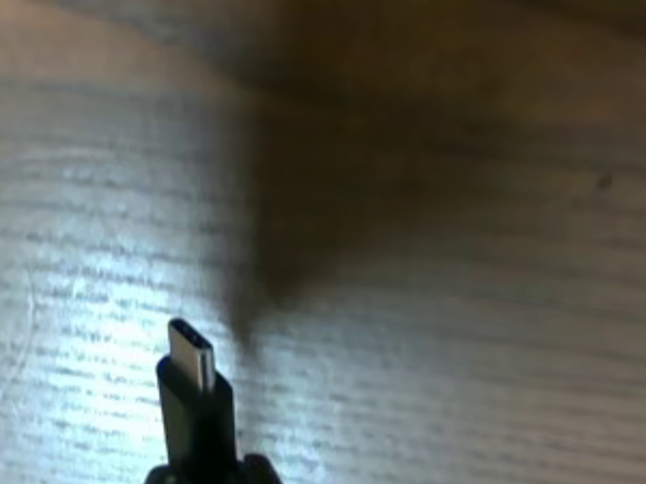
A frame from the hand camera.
**Question:** Along the viewing direction, how far away is pixel (595, 143)? A rough figure will do.
**Answer:** 11 centimetres

**Question:** What's the z-distance of pixel (78, 67) from the camera? A rough figure will do.
**Answer:** 10 centimetres

**Question:** Distance, pixel (595, 143) to pixel (78, 67)? A rough figure will do.
**Answer:** 8 centimetres

**Question:** Measure how far pixel (46, 229) and pixel (535, 134) are from each other. A rough figure will do.
**Answer:** 8 centimetres

**Question:** the depth at pixel (229, 76)? A rough figure will do.
**Answer:** 11 centimetres

